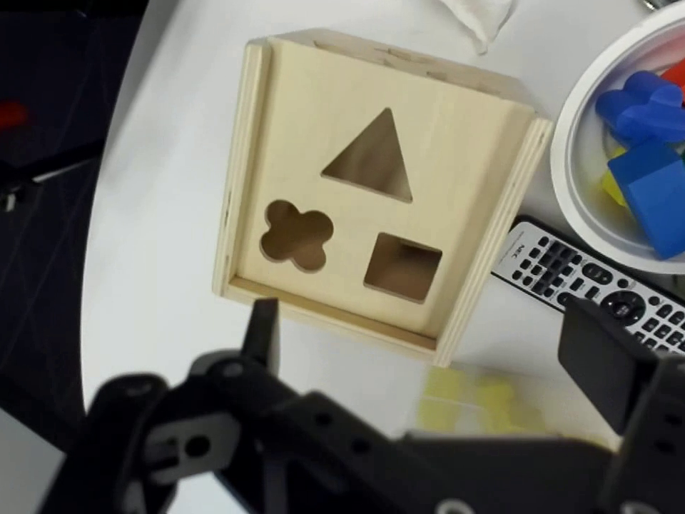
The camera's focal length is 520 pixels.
The remote control at <627, 303> has a depth from the camera of 0.372 m.
As the crow flies, the remote control at <627, 303> to the end rail at <327, 322> is 0.223 m.
The additional distance from the camera to pixel <69, 307>, beyond pixel <674, 421>, is 1.526 m.
The distance from the camera to the end rail at <327, 322> comes out to 0.286 m.
